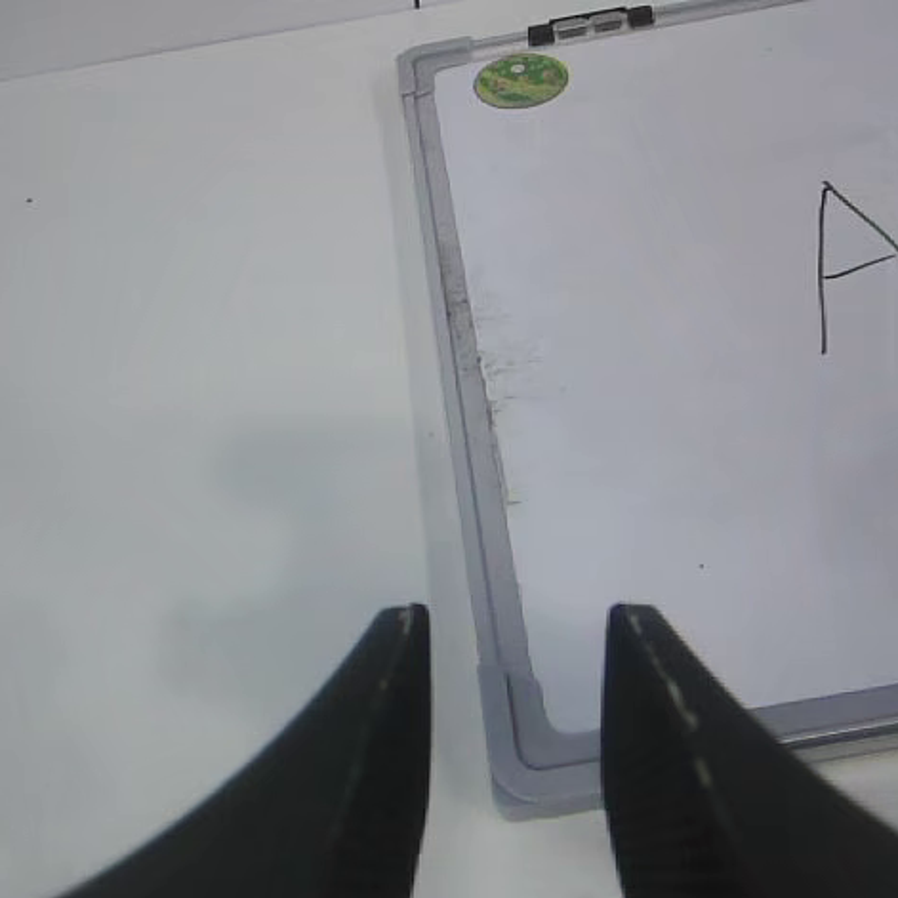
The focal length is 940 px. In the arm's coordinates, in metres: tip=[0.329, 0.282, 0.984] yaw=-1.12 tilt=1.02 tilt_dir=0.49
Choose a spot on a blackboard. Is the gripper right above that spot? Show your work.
Blackboard: pixel (517, 761)
Going straight down, the gripper lands: below the picture
Offset right in the picture ≈ -0.009 m
Offset up in the picture ≈ 0.049 m
Picture right, in the arm's axes = (cos(yaw), sin(yaw)) = (cos(-1.12), sin(-1.12)) = (0.436, -0.900)
Picture up, in the arm's axes = (-sin(yaw), cos(yaw)) = (0.900, 0.436)
Move = offset right × picture right + offset up × picture up = -0.009 × (0.436, -0.900) + 0.049 × (0.900, 0.436) = (0.040, 0.029) m
Target = tip + move = (0.329, 0.282) + (0.040, 0.029) = (0.369, 0.311) m
Length of the move = √(0.040² + 0.029²) = 0.049 m
Lined up (within 0.02 m)? 0.049 ≥ 0.02, so no
